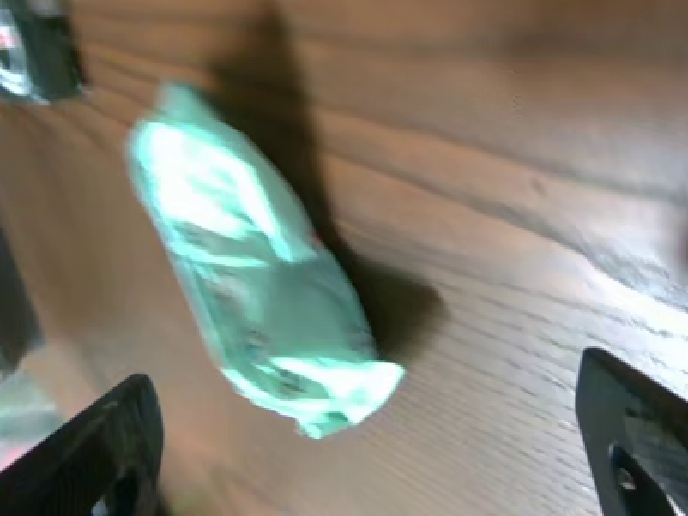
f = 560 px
The green packet located at (271, 295) sits 15.8 cm from the camera.
The lateral offset of the green packet located at (271, 295) from the gripper fingertips is 2.3 cm left.
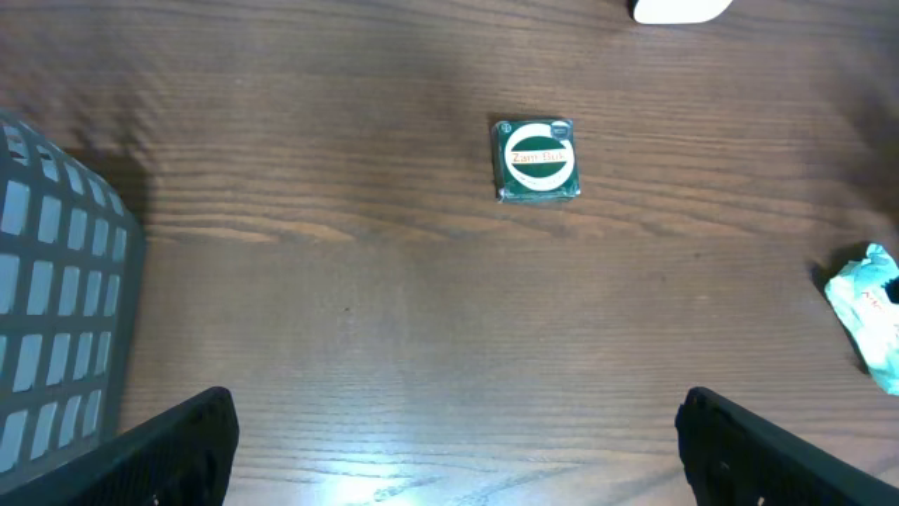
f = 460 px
The pale green packet located at (857, 294) sits 36.5 cm from the camera.
The lateral offset of the pale green packet located at (857, 294) from the gripper fingertips is 32.7 cm right.
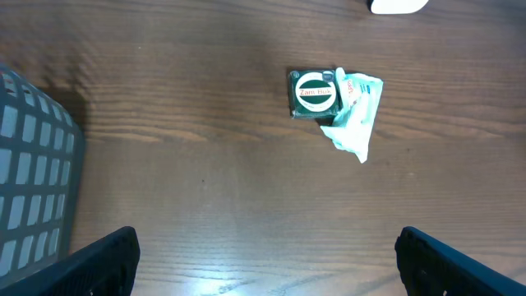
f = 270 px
The pale green packet located at (349, 131) sits 34.6 cm from the camera.
The lateral offset of the pale green packet located at (349, 131) from the gripper fingertips is 11.0 cm right.
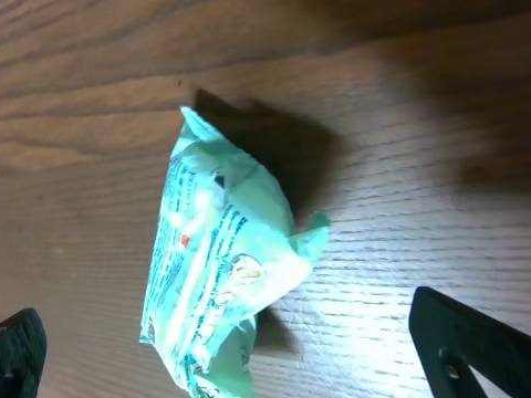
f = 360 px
The green packet located at (232, 255) sits 12.0 cm from the camera.
The lateral offset of the green packet located at (232, 255) from the gripper fingertips is 0.6 cm right.
